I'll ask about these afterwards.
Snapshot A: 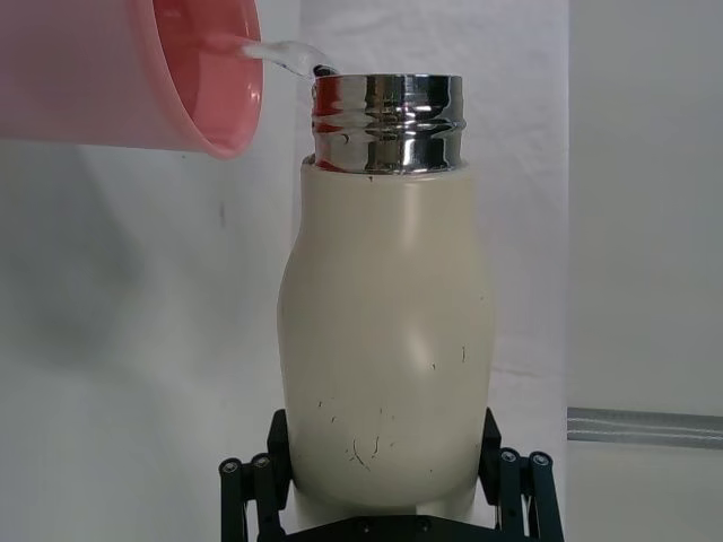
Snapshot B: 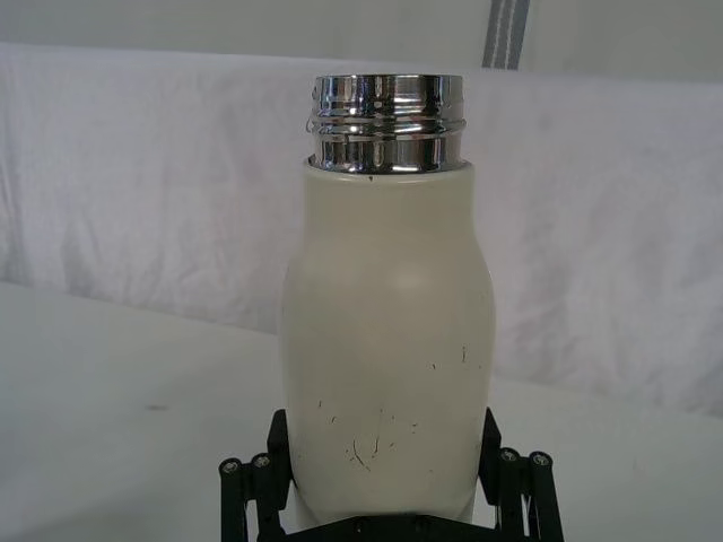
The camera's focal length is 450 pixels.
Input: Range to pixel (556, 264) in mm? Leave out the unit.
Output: 485
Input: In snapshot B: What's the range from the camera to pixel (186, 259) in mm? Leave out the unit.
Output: 594
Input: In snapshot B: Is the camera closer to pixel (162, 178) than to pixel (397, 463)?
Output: No
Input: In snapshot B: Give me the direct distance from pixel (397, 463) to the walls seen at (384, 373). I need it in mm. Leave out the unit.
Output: 32
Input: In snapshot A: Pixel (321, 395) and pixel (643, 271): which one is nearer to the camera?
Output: pixel (321, 395)
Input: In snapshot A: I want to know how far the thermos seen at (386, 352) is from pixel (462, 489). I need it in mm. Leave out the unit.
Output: 63
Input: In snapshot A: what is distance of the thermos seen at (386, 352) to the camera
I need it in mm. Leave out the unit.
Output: 121
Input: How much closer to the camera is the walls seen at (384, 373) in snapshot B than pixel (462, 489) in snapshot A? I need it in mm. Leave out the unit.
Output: 26
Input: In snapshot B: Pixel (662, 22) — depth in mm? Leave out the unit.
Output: 588
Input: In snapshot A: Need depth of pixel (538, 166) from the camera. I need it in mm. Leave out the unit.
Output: 504
